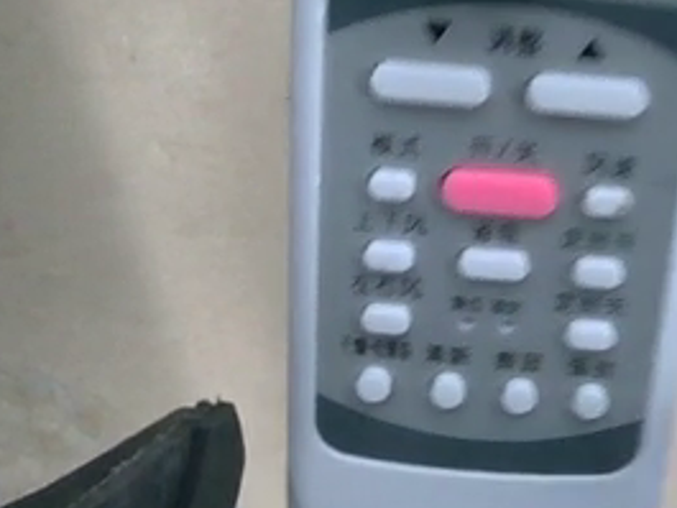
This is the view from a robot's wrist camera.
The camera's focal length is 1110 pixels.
Range to the point at (668, 208) in m?
0.135
Tell me the depth offset from the point at (481, 8) to the point at (16, 345). I need it in m.
0.179
distance camera the point at (167, 47)
I need it in m.
0.316
Where along the depth axis is the point at (14, 177), counting from the camera in m?
0.310
How far away does the point at (660, 210) sit from the point where this was shot in m?
0.135
